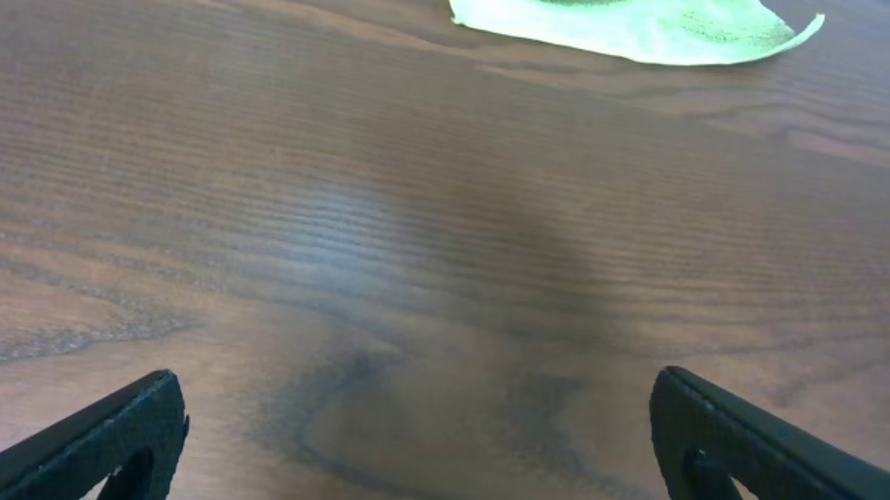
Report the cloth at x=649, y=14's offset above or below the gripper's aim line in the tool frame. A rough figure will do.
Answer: 7 centimeters up
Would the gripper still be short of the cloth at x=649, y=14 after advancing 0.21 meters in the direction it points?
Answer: yes
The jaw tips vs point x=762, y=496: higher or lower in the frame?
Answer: higher
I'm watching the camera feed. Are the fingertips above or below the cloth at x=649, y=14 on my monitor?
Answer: below
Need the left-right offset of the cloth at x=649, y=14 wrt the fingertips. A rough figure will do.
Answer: 17 centimeters to the right
